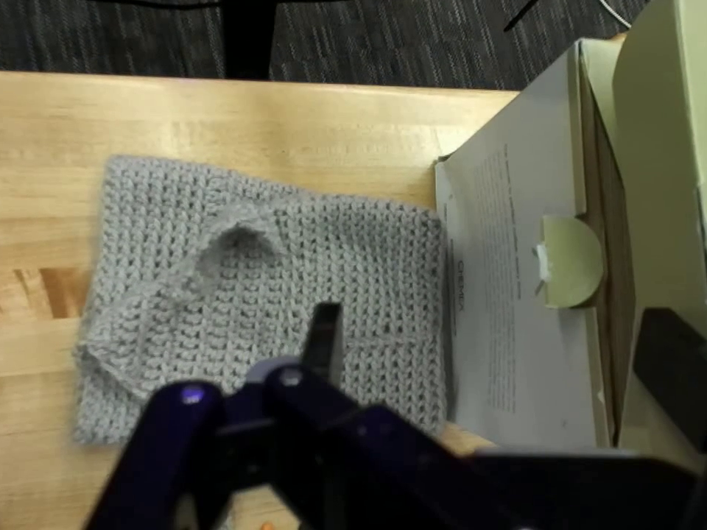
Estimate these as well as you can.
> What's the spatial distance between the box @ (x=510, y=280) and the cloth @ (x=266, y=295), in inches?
approx. 5.0 in
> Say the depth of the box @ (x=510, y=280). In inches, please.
approx. 8.8 in
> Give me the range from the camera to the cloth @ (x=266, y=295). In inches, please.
approx. 11.3 in
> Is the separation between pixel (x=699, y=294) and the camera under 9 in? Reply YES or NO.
YES
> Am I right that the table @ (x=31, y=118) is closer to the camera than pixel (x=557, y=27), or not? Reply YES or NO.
YES
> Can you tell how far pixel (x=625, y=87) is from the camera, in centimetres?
approx. 15.9 cm
